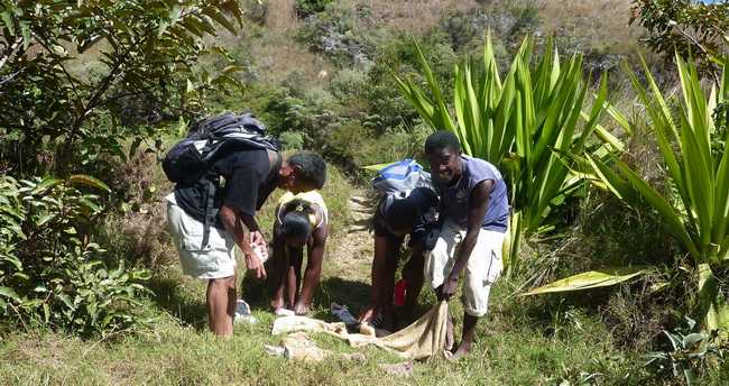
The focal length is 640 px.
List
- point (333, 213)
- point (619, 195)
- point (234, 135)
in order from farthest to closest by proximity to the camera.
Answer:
point (333, 213), point (619, 195), point (234, 135)

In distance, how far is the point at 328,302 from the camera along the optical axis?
17.1ft

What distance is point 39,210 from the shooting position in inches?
136

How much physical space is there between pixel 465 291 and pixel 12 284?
8.68 feet

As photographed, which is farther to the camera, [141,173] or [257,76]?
[257,76]

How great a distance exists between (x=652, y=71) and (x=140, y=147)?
35.1 ft

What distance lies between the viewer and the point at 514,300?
15.4 feet

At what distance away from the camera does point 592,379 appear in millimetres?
3674

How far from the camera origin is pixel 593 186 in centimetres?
514

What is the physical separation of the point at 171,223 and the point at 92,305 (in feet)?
2.34

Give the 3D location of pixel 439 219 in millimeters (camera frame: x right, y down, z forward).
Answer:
(507, 179, 4359)

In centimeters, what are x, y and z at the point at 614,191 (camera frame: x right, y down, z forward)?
(181, -1, 465)

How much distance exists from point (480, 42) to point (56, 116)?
13.2 m

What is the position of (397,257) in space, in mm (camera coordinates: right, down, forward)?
(241, 470, 4676)

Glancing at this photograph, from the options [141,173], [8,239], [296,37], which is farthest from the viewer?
[296,37]

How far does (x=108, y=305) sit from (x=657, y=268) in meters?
3.53

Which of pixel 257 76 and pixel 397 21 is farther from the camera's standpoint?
pixel 397 21

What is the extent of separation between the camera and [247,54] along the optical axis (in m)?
16.1

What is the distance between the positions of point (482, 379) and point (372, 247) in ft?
8.98

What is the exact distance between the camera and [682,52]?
258 inches

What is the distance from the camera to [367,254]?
6324 mm

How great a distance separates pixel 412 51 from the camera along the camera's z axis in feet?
46.5

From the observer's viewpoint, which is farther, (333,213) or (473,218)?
(333,213)
